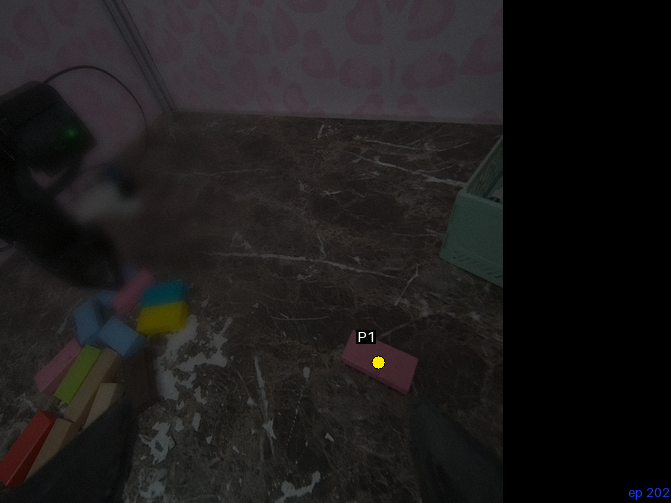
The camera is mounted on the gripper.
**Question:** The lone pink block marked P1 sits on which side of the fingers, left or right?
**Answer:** right

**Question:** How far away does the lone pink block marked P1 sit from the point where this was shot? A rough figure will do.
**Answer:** 10 inches

